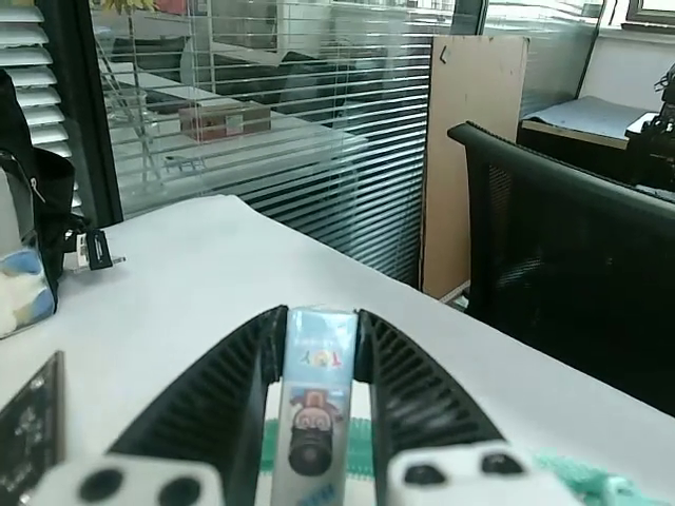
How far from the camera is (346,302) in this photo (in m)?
0.502

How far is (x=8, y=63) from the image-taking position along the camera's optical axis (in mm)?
536

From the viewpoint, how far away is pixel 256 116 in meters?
0.867

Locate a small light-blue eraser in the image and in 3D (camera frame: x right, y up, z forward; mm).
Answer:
(313, 401), at (-9, -40, 128)

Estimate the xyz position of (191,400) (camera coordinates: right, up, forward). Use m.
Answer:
(-0.032, -0.030, 0.096)

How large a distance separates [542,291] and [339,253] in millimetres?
249

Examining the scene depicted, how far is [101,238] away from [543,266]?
491 millimetres

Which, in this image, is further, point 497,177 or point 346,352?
point 497,177

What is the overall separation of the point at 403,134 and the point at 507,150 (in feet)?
2.611

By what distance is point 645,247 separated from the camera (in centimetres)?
42.3

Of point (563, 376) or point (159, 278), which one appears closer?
point (563, 376)

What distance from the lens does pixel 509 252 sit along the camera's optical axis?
0.593m

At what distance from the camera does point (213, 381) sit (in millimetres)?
102

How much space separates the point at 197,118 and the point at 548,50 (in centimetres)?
132.9

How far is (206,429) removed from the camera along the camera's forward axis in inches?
3.49

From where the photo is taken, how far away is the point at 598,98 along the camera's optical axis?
1.994 m

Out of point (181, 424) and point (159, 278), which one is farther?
point (159, 278)

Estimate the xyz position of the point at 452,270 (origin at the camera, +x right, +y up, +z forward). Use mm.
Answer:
(295, -48, 1341)
